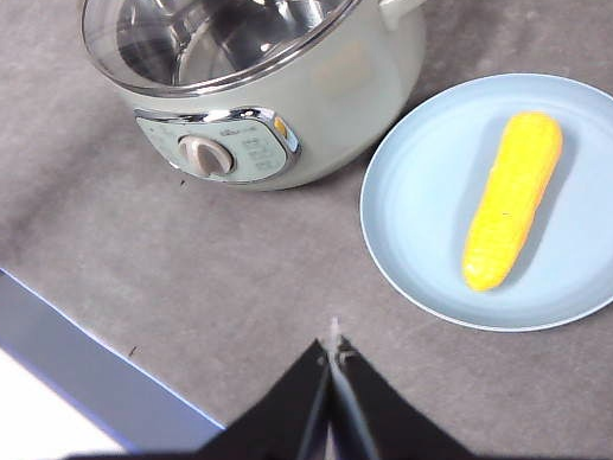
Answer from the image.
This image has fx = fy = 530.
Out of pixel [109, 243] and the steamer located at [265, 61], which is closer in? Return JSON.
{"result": "steamer located at [265, 61]"}
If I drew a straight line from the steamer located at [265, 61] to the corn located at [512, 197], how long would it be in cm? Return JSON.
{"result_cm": 17.8}
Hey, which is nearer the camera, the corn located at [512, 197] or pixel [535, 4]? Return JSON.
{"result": "corn located at [512, 197]"}
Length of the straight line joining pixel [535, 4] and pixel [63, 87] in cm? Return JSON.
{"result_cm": 50.2}
